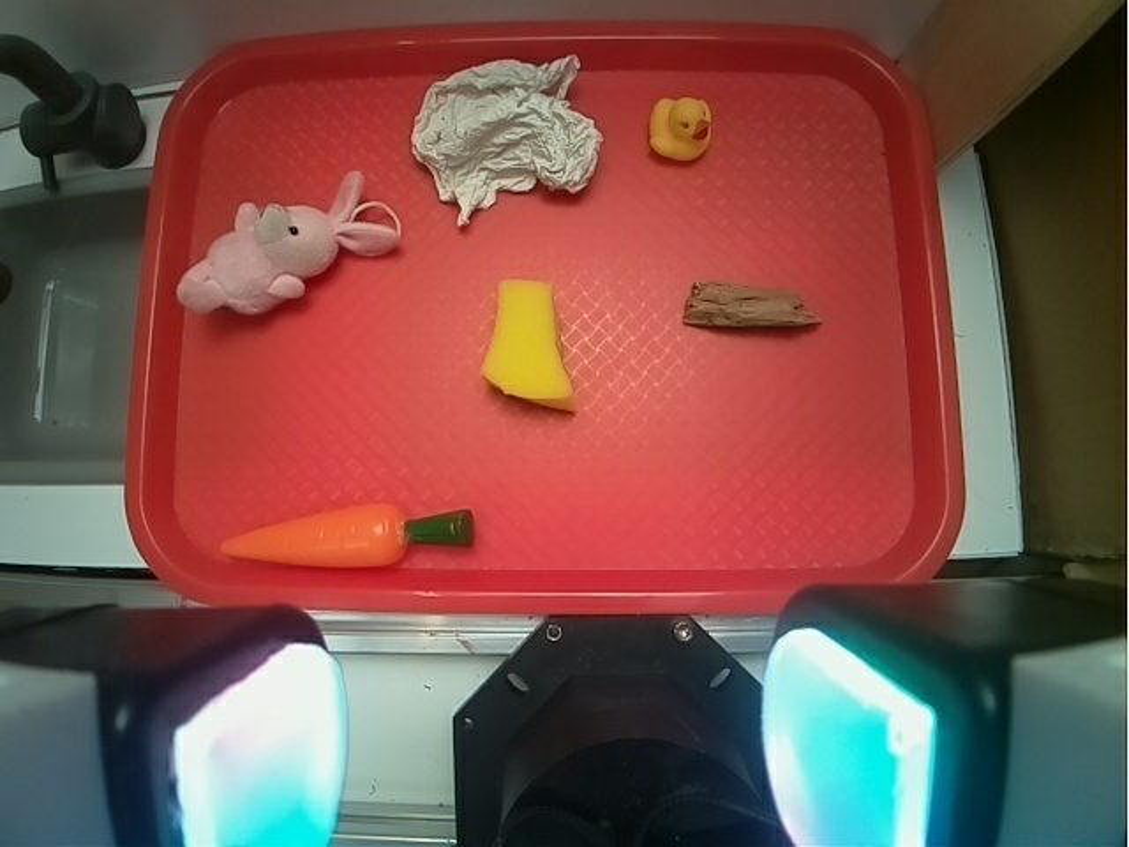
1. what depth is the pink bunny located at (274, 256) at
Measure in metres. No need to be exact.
0.28
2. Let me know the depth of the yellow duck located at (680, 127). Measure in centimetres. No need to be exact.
29
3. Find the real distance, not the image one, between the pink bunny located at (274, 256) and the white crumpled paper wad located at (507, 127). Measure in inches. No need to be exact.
5
